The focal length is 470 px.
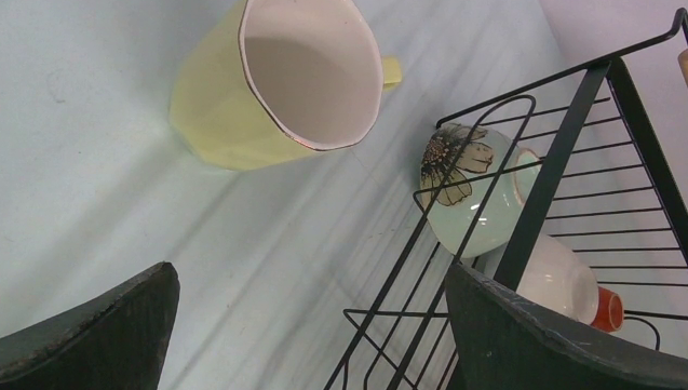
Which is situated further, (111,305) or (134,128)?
(134,128)

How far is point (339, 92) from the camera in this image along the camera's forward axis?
0.251 meters

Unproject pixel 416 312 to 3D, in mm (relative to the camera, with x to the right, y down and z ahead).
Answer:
(62, 102, 400)

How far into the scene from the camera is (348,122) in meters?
0.236

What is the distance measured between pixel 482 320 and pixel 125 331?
0.087 meters

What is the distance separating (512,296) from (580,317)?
0.350 metres

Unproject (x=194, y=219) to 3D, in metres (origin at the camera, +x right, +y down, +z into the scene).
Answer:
(-0.092, 0.015, 0.281)

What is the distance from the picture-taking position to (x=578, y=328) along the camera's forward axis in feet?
0.300

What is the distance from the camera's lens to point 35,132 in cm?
23.0

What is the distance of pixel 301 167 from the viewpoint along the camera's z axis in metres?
0.339

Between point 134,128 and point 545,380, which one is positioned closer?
point 545,380

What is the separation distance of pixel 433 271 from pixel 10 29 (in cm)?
35.1

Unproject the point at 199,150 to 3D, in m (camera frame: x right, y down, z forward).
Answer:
(-0.081, -0.025, 0.256)

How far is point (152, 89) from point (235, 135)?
0.090 meters

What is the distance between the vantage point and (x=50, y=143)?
23.4 cm

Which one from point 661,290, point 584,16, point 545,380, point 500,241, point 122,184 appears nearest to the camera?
point 545,380

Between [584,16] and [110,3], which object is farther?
[584,16]

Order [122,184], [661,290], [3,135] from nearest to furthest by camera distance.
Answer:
[3,135] → [122,184] → [661,290]

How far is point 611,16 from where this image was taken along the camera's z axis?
587 millimetres

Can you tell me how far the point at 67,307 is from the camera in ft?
0.754

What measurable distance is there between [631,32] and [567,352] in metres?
0.634

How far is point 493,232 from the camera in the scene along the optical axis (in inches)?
15.06

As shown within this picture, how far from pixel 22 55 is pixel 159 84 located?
2.79 inches
